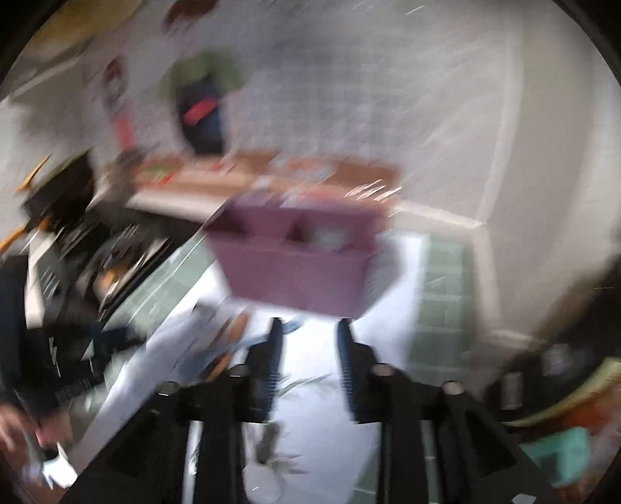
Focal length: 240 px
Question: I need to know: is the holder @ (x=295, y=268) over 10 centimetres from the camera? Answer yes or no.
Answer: yes

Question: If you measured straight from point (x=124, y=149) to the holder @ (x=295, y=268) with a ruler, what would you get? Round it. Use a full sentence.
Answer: The straight-line distance between point (x=124, y=149) and the holder @ (x=295, y=268) is 78 centimetres.

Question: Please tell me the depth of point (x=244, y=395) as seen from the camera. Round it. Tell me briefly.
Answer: The camera depth at point (x=244, y=395) is 7 centimetres.

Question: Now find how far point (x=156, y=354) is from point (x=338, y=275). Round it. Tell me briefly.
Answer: The distance separating point (x=338, y=275) and point (x=156, y=354) is roughly 24 centimetres.

